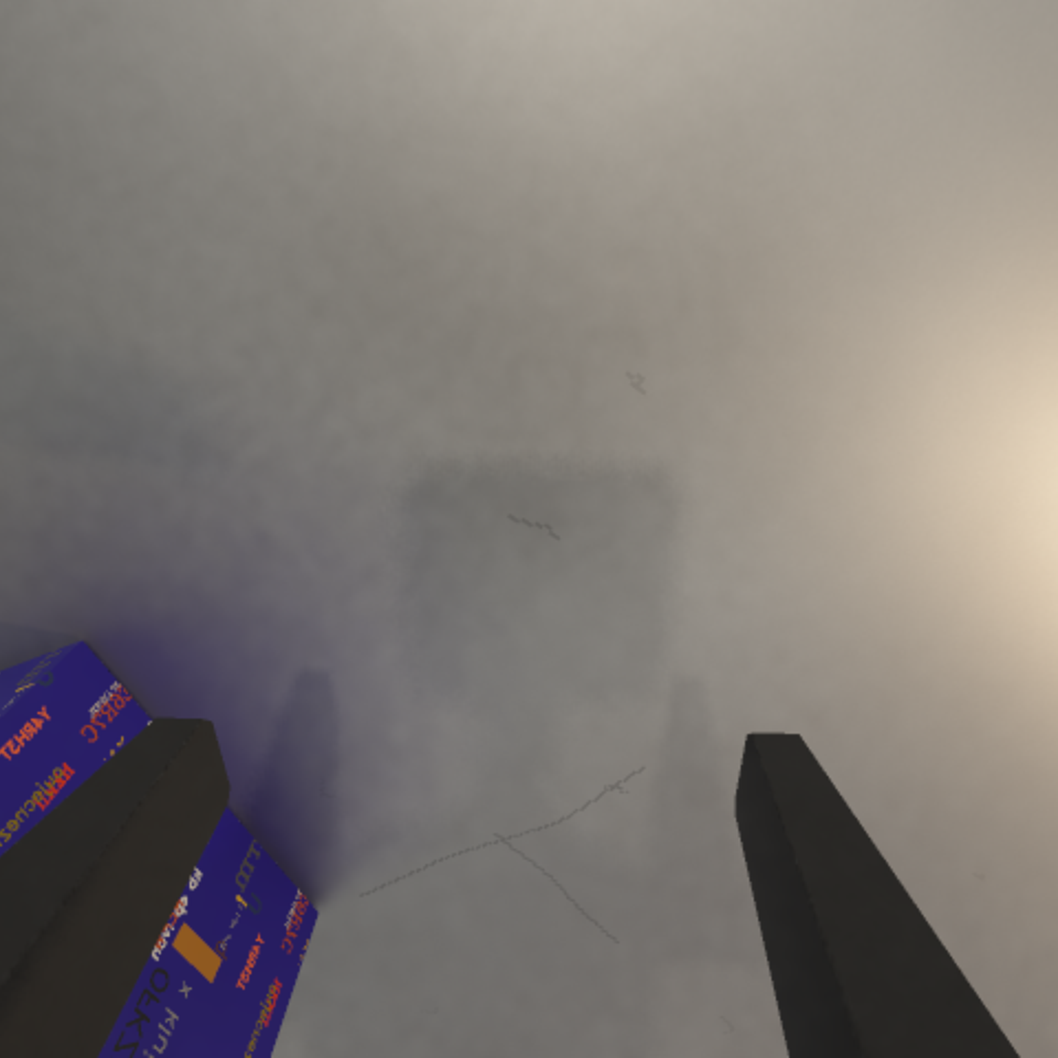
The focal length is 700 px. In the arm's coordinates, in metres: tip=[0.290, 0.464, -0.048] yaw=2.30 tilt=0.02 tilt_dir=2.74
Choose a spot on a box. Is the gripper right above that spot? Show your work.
Box: at (14, 772)
Where the gripper would land: (507, 576)
Error right in the image ≈ -0.075 m
Error up in the image ≈ -0.020 m
Image right, in the arm's axes = (cos(yaw), sin(yaw)) = (cos(2.30), sin(2.30)) = (-0.666, 0.746)
Image up, in the arm's axes = (-sin(yaw), cos(yaw)) = (-0.746, -0.666)
Move = error right · image right + error up · image up = -0.075 · (-0.666, 0.746) + (-0.020) · (-0.746, -0.666) = (0.065, -0.043) m
Target = tip + move = (0.290, 0.464) + (0.065, -0.043) = (0.355, 0.421) m
Length of the move = √(0.065² + (-0.043)²) = 0.078 m
Lined up (within 0.02 m)? 0.078 ≥ 0.02, so no
